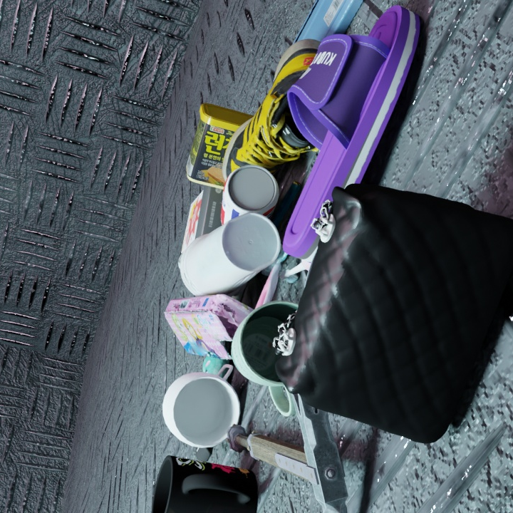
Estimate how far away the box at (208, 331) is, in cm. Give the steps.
Opposite edges: (165, 309), (253, 309)
Physical size across the view ≈ 12.0 cm
Size in the image = 253 − 165 = 88 px
Focal length ≈ 650 px
Depth = focal length × physical size ÷ size in the image = 650 × 12.0 ÷ 88 = 88.6 cm
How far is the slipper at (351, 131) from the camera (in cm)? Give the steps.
Opposite edges: (397, 4), (285, 253)
Physical size across the view ≈ 26.6 cm
Size in the image = √((397 − 285)² + (253 − 4)²) = 273 px
Depth = focal length × physical size ÷ size in the image = 650 × 26.6 ÷ 273 = 63.3 cm
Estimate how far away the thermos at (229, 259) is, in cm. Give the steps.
Opposite edges: (182, 281), (277, 230)
Physical size across the view ≈ 14.0 cm
Size in the image = √((277 − 182)² + (281 − 230)²) = 108 px
Depth = focal length × physical size ÷ size in the image = 650 × 14.0 ÷ 108 = 84.3 cm
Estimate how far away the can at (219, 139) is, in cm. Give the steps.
Opposite edges: (226, 107), (205, 185)
Physical size across the view ≈ 11.8 cm
Size in the image = √((226 − 205)² + (185 − 107)²) = 81 px
Depth = focal length × physical size ÷ size in the image = 650 × 11.8 ÷ 81 = 94.7 cm
